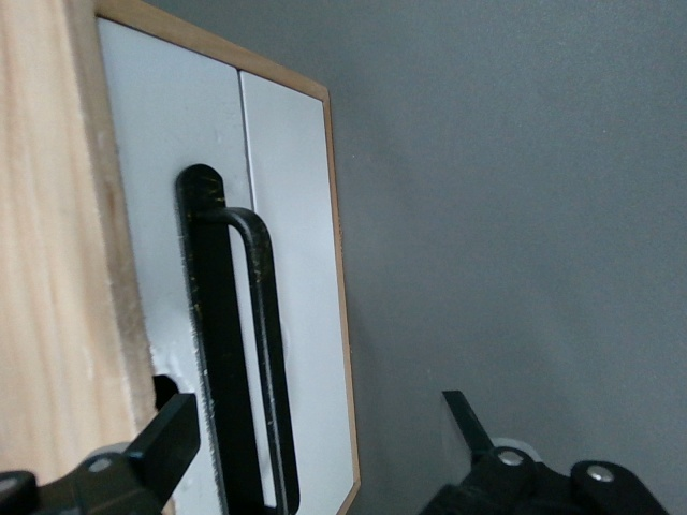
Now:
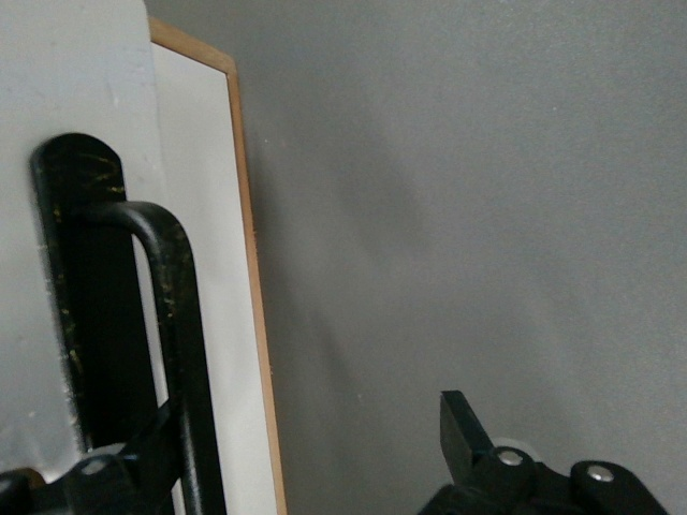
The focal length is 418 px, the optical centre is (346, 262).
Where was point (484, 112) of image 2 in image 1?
[543, 134]
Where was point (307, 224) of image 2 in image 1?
[386, 226]
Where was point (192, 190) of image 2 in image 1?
[301, 197]
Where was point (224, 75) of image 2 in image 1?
[321, 102]
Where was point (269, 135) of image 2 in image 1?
[356, 151]
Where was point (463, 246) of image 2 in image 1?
[522, 245]
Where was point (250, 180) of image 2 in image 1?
[337, 188]
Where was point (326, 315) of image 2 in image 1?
[400, 303]
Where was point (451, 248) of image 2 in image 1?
[511, 247]
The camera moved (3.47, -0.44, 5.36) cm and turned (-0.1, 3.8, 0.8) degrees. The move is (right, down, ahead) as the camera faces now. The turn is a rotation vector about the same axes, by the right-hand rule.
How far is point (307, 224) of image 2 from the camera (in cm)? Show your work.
Same point in image 1: (386, 226)
Lens distortion: small
With the camera's turn undone = (386, 226) rotated by (0.1, -3.8, -0.8) degrees = (358, 225)
Shift in x = 358 - 307 = 51 px
Pixels from centre = 358 - 346 = 12 px
Depth = (focal length · move right - pixels from centre · move ahead) / shift = (418 · 3.47 - 12 · 5.36) / 51 = (1450.46 - 64.32) / 51 = 1386.14 / 51 = 27.2 cm
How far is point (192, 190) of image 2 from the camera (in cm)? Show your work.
Same point in image 1: (301, 197)
Lens distortion: small
With the camera's turn undone = (301, 197) rotated by (0.1, -3.8, -0.8) degrees = (272, 196)
Shift in x = 272 - 192 = 80 px
Pixels from centre = 272 - 346 = -74 px
Depth = (focal length · move right - pixels from centre · move ahead) / shift = (418 · 3.47 - (-74) · 5.36) / 80 = (1450.46 - (-396.64)) / 80 = 1847.1 / 80 = 23.1 cm
